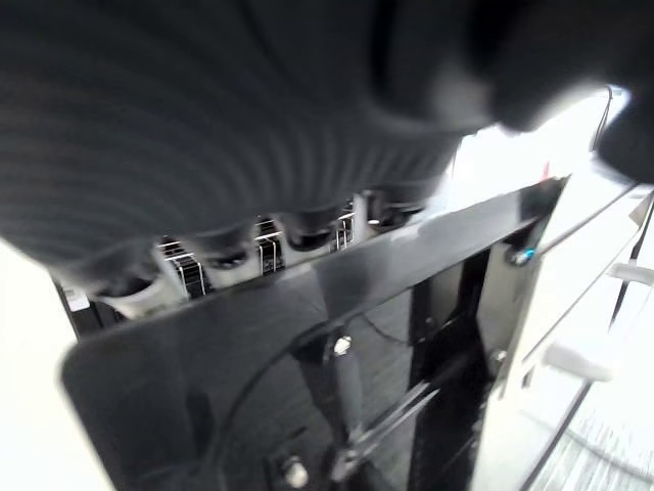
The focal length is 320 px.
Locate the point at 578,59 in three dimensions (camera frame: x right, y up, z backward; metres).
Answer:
(0.049, 0.042, -0.064)

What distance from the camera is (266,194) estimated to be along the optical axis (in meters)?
0.089

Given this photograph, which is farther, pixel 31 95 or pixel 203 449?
pixel 203 449

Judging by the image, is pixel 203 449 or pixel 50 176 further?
pixel 203 449

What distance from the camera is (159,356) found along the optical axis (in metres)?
0.097

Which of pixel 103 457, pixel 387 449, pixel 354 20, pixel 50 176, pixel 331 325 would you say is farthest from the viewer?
pixel 387 449

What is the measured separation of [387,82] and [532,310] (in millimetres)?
347

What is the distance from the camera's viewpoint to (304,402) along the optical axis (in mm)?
163

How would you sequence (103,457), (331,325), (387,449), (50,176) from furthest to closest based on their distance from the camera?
(387,449)
(331,325)
(103,457)
(50,176)

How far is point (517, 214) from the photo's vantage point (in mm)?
187

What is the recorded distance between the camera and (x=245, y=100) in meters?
0.062

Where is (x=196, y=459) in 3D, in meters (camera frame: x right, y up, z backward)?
(-0.053, -0.074, -0.123)

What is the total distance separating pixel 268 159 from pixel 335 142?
0.057ft

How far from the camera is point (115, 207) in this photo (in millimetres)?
87

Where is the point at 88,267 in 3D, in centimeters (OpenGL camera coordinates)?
(-8.2, 0.0, -10.6)

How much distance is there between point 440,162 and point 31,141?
0.327 feet

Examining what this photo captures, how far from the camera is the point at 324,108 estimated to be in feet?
0.219

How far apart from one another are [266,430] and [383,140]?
135 millimetres

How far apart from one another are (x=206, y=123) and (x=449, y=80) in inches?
2.00

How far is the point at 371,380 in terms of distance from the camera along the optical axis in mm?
234

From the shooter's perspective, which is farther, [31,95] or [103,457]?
[103,457]

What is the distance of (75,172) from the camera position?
2.97 inches

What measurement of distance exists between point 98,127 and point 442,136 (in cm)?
7.7
